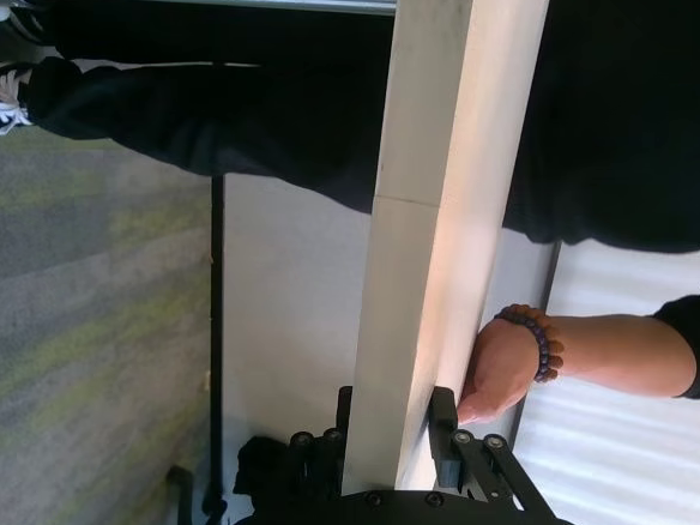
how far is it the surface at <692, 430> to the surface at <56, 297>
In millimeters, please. 1576 millimeters.
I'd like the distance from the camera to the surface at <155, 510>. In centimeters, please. 141.1 centimeters.
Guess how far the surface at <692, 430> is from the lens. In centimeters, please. 121.7 centimeters.
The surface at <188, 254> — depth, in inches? 53.5 inches.
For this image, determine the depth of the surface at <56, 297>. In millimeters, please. 967 millimeters.
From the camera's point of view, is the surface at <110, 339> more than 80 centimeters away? Yes.
